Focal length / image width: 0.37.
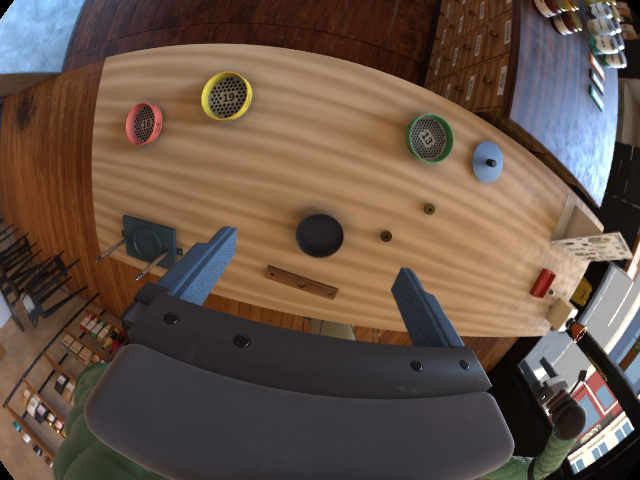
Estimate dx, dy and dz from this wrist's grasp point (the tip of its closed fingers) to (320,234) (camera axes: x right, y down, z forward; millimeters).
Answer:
(2, -27, 406)

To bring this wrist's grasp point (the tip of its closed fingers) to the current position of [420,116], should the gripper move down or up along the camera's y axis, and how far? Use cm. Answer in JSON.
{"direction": "up", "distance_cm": 27.4}

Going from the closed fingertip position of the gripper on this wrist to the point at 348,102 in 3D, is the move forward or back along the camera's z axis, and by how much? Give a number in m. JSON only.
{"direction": "forward", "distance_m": 0.288}

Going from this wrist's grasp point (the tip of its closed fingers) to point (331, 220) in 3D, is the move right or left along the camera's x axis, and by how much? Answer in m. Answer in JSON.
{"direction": "right", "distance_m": 0.028}

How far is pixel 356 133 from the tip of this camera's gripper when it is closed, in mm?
408

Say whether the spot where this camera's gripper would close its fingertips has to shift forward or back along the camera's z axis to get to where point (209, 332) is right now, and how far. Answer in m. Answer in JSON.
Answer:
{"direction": "back", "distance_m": 0.099}

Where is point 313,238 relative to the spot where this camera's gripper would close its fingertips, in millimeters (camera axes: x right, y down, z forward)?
(-15, -18, 411)

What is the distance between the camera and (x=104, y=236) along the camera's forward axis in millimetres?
573

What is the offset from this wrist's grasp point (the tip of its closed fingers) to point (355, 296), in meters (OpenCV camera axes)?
(0.101, 0.145, 0.490)

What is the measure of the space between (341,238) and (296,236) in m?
0.105

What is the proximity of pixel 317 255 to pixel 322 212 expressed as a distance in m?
0.107

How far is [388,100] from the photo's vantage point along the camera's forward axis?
1.427ft

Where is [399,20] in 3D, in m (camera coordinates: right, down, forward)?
(0.479, -1.322, 0.910)

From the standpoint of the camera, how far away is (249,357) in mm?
50

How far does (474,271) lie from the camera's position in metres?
0.611

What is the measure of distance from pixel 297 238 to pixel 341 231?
0.105m

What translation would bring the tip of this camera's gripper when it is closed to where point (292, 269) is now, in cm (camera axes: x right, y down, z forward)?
(-7.1, 6.3, 45.5)

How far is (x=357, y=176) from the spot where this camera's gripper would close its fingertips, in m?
0.398

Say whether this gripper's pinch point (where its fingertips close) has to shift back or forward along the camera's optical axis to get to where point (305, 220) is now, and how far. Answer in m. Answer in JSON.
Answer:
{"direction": "forward", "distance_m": 0.392}

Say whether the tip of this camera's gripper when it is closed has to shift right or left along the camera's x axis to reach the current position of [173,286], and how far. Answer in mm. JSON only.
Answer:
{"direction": "left", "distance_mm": 57}
